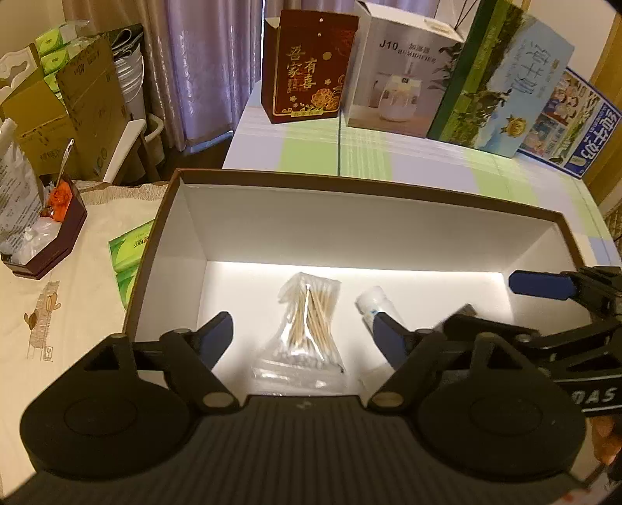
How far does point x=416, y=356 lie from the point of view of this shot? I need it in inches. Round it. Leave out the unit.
3

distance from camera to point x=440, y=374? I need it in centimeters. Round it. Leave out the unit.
7

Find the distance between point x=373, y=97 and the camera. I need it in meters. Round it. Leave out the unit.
0.36

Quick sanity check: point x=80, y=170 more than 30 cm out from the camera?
Yes

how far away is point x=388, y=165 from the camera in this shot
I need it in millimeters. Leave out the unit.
371

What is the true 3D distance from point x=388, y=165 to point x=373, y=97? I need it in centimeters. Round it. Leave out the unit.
10

